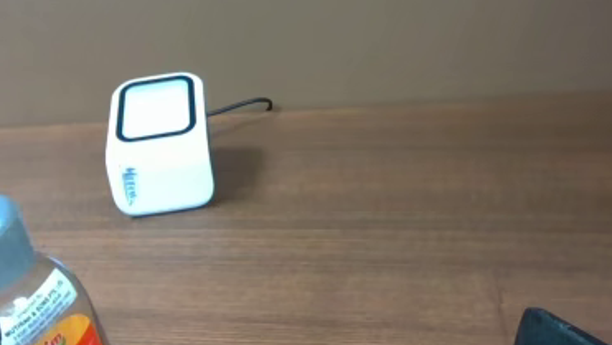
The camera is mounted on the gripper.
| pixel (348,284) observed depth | 374mm |
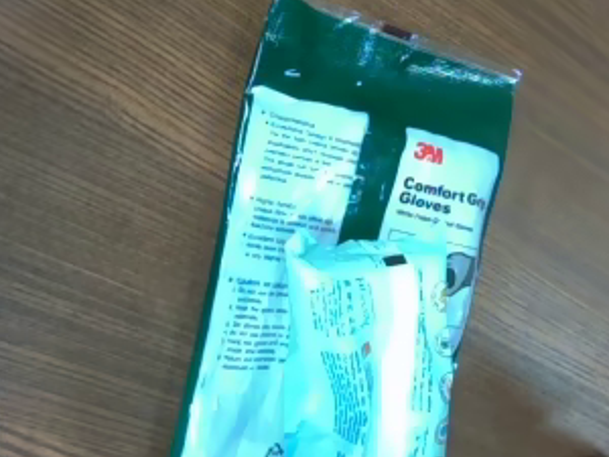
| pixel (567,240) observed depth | 348mm |
